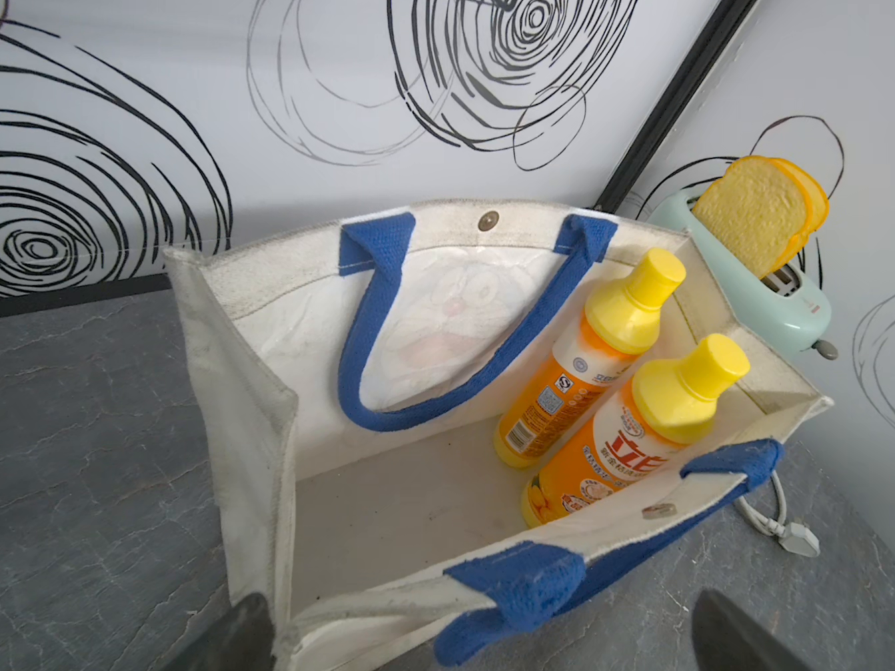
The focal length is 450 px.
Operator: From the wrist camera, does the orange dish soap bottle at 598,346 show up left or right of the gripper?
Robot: Hmm, right.
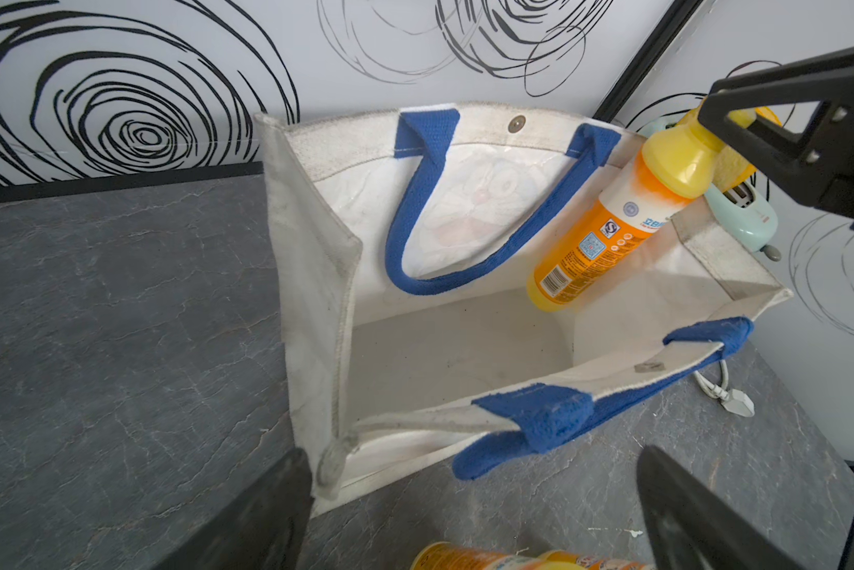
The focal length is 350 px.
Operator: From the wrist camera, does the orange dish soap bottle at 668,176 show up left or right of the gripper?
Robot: Hmm, right.
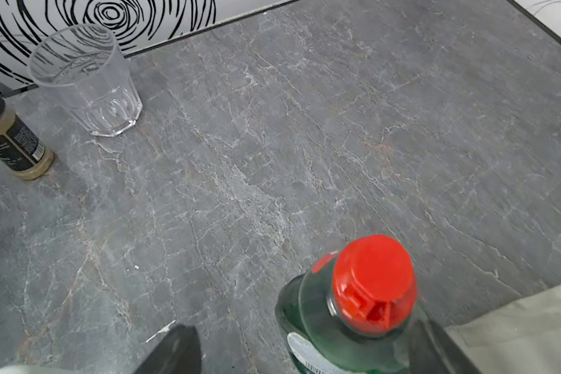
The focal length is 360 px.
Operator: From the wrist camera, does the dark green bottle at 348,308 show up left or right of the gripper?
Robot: Hmm, right.
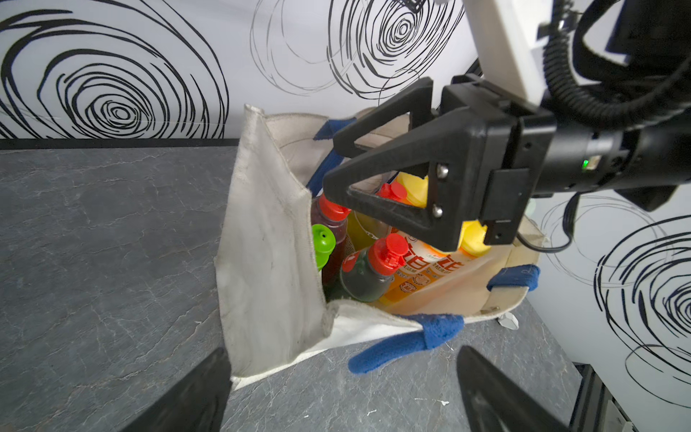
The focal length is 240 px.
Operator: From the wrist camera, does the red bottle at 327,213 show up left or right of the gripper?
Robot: Hmm, left.
